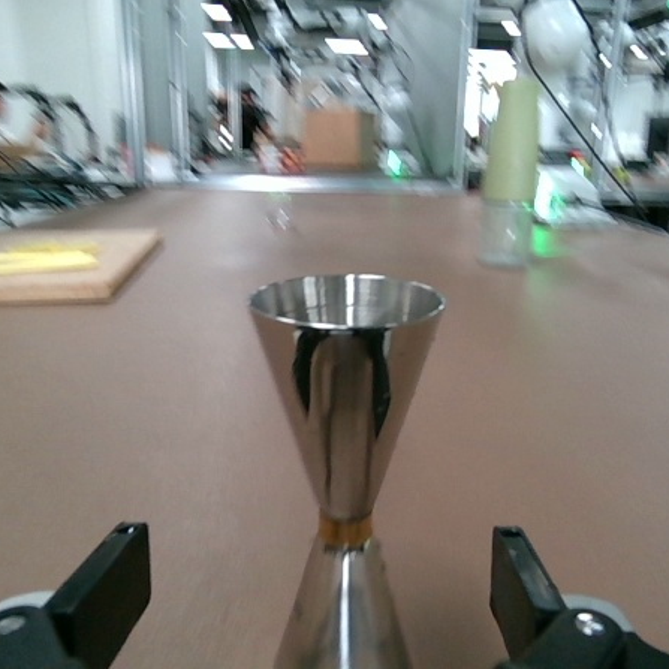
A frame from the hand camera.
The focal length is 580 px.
**Compute the distance between the fingertips and the metal jigger at pixel (x=346, y=338). In centimetres, please.**
6.8 centimetres

